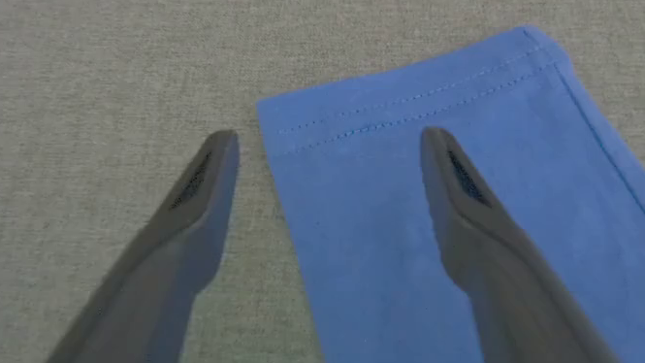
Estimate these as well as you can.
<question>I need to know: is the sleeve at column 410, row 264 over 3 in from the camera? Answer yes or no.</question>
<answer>yes</answer>
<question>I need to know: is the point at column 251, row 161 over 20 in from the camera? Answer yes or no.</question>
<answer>no</answer>
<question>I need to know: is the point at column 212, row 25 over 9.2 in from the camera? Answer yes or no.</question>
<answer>no</answer>
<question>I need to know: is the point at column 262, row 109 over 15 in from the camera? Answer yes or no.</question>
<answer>no</answer>
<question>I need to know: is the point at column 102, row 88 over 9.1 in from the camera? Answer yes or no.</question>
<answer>no</answer>
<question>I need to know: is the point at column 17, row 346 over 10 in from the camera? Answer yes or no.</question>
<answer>no</answer>
